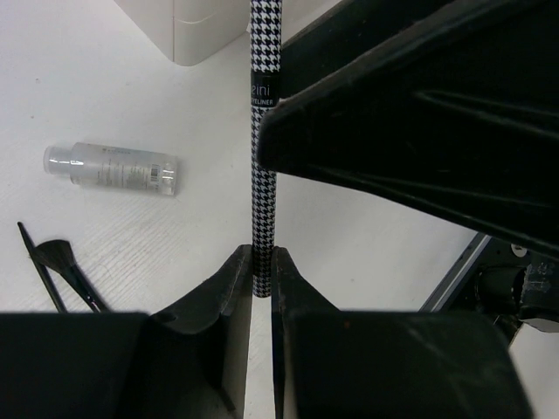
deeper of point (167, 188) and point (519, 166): point (167, 188)
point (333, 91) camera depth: 6.9cm
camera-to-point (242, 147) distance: 39.3cm
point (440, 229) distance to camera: 45.8cm
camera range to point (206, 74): 39.3cm
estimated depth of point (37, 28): 34.6cm
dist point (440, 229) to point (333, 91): 44.4cm
